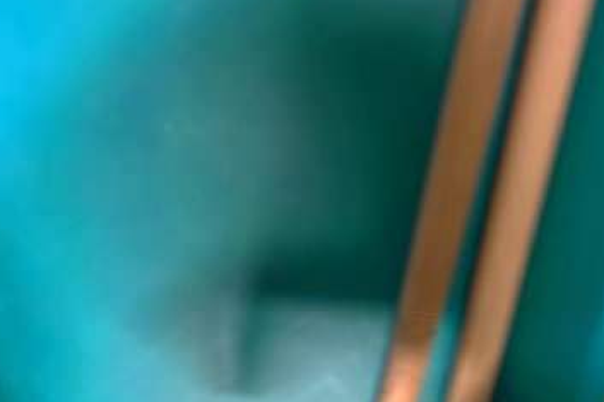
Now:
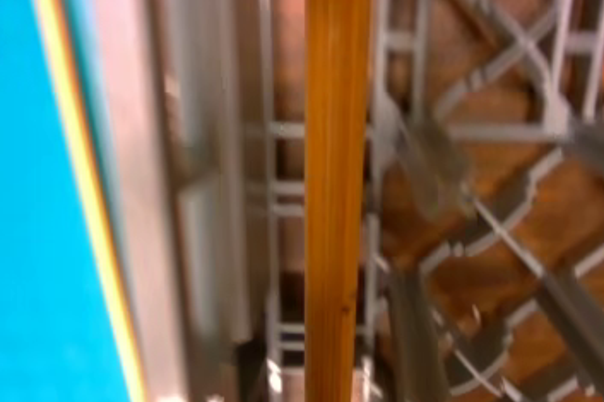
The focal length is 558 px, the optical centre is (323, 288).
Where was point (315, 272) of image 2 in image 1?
moved
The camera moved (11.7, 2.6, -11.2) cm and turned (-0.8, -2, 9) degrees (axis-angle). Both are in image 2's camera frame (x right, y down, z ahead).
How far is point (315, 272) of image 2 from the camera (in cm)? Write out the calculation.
Match in image 1: it moved, so can't triangulate
Depth: about 7.9 cm
